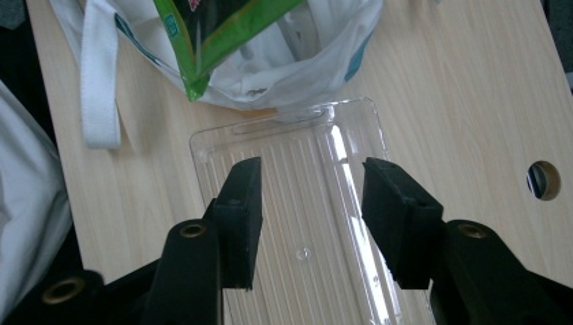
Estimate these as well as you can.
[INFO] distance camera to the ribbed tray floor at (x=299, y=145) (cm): 31.8
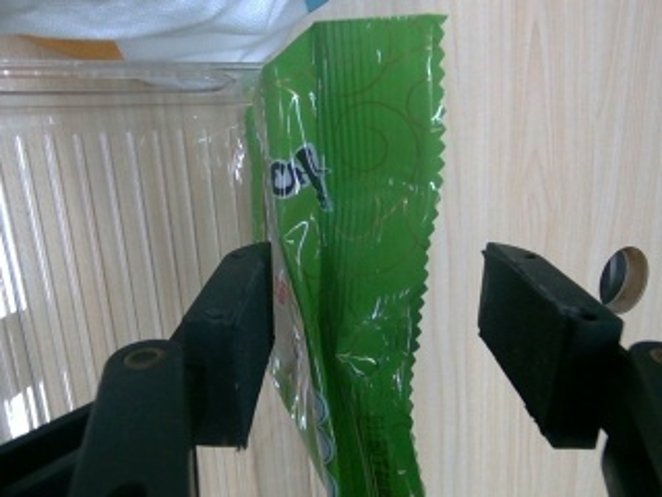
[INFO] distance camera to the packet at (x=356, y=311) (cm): 8.4
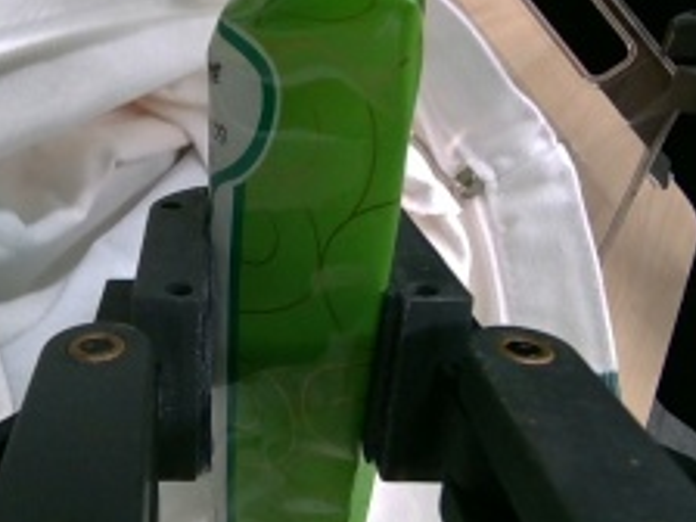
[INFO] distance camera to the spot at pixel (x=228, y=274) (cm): 8.5
